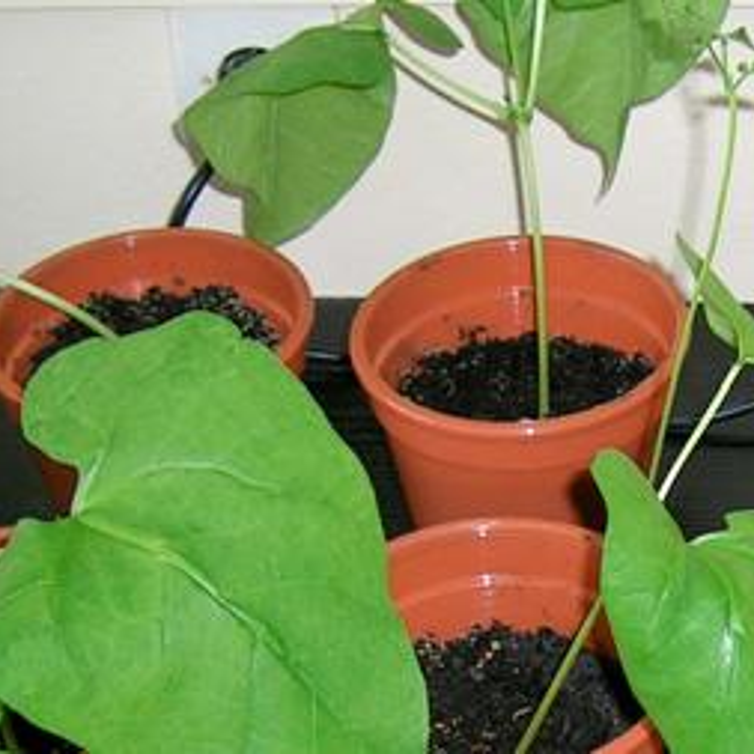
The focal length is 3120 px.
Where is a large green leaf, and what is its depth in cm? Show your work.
Pixel: (296, 126)
Edges: (239, 192), (379, 34)
Size in pixels = √((379 − 239)² + (192 − 34)²) = 211 px
Physical size ≈ 7.2 cm
Depth = focal length × physical size / size in pixels = 3120 × 7.2 / 211 = 106.5 cm
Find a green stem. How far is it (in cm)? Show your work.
Pixel: (707, 257)
Edges: (654, 478), (722, 43)
Size in pixels = √((722 − 654)² + (478 − 43)²) = 440 px
Physical size ≈ 13.7 cm
Depth = focal length × physical size / size in pixels = 3120 × 13.7 / 440 = 97.1 cm
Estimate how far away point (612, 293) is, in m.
1.13
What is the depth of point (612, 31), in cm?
103.6
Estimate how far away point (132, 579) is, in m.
0.81
